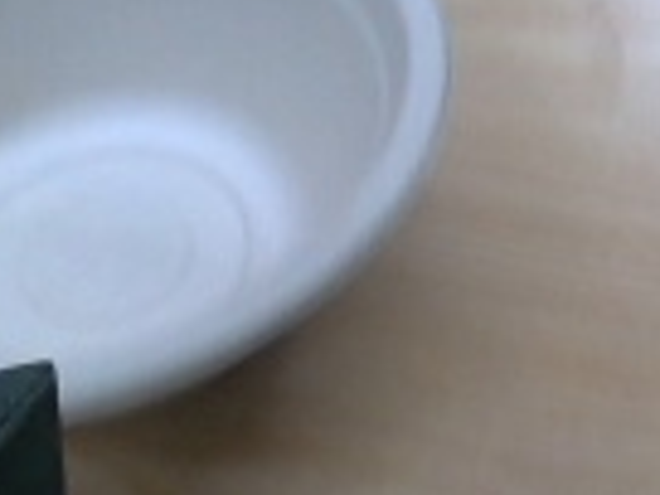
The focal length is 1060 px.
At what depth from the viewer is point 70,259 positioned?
204mm

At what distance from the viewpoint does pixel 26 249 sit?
0.675ft

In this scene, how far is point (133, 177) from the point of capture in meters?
0.217

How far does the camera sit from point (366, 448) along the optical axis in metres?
0.176

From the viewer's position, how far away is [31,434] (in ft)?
0.283

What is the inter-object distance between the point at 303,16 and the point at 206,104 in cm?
2.8

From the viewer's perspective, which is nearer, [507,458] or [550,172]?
[507,458]

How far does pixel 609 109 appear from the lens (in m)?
0.225

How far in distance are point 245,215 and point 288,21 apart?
39 millimetres

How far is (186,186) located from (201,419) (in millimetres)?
53

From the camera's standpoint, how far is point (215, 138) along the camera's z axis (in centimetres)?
22.0

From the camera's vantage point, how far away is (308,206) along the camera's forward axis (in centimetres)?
20.3

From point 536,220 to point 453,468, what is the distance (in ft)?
0.188

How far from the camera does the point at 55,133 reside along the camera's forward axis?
0.733ft

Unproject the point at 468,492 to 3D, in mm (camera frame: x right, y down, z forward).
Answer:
(23, 40, 169)

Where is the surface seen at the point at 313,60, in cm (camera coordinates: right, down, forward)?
(-0.3, -3.5, 20.7)

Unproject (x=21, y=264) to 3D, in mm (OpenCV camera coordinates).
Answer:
(-59, 4, 204)

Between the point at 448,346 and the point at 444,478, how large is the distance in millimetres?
26

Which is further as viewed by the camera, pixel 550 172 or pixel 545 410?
pixel 550 172

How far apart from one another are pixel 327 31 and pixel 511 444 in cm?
8.5
